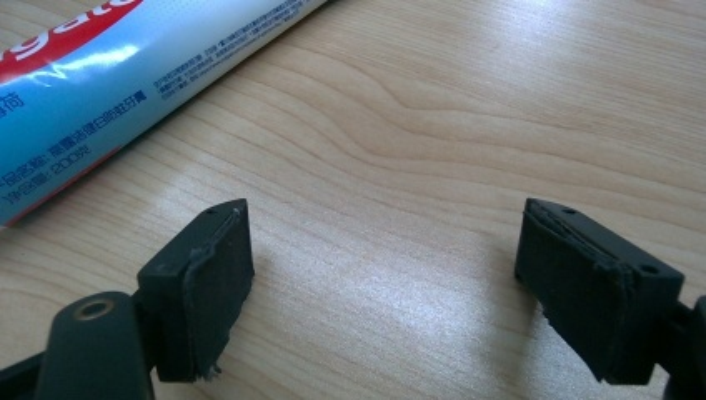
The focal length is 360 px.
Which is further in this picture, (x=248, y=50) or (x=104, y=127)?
(x=248, y=50)

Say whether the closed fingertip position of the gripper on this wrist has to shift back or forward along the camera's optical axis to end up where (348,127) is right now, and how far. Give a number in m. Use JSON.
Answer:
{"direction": "forward", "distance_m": 0.019}

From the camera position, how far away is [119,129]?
112 mm

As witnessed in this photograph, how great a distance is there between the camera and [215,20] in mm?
124

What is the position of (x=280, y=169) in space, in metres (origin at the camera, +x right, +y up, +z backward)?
(-0.024, 0.010, -0.123)

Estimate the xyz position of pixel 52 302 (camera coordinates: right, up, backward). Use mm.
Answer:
(-85, -29, -102)

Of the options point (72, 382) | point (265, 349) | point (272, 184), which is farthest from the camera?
point (272, 184)

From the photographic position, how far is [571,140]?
0.128m

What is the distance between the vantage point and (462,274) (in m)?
0.106

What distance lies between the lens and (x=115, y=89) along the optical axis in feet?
0.352

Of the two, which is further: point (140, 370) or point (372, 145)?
point (372, 145)

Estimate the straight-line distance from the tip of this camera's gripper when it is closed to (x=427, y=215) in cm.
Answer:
1.5

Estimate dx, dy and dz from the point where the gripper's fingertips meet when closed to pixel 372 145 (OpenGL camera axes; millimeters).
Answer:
(-2, 25, -15)

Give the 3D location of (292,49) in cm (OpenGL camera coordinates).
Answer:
(-2.5, 6.3, -15.1)

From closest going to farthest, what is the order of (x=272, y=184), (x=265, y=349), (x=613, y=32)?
1. (x=265, y=349)
2. (x=272, y=184)
3. (x=613, y=32)

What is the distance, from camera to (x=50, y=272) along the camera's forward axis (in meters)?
0.106

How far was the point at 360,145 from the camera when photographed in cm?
12.8

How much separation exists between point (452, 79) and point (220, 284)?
116mm

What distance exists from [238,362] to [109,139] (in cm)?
7.8

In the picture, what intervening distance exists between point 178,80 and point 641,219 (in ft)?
0.514

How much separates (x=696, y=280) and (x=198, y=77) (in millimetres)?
169

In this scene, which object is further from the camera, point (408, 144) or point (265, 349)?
point (408, 144)

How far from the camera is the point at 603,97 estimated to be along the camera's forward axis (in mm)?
138

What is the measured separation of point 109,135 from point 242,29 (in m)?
0.058

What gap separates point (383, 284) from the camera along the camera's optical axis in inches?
4.12

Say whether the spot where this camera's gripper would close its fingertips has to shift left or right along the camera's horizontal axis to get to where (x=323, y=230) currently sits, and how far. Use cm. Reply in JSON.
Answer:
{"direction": "left", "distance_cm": 1.8}

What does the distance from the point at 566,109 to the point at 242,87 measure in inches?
4.88
